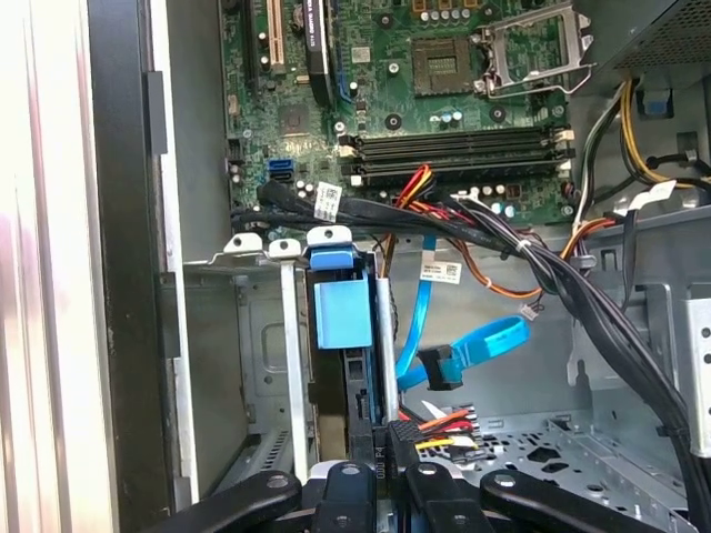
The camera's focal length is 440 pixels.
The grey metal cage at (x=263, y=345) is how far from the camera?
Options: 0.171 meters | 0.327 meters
0.327 meters

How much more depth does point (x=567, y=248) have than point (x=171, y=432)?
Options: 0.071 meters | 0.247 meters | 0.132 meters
0.132 meters

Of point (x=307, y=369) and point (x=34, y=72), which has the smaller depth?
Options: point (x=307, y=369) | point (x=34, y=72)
point (x=307, y=369)

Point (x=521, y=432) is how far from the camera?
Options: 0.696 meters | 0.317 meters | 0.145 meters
0.317 meters

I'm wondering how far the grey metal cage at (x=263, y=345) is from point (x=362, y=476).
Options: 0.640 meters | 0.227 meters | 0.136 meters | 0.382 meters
0.227 meters

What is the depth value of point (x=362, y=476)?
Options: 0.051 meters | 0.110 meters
0.110 meters

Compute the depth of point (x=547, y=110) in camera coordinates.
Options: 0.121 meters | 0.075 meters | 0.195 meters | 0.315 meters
0.315 meters

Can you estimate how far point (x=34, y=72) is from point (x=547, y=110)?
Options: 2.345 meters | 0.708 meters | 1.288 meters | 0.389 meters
0.389 meters

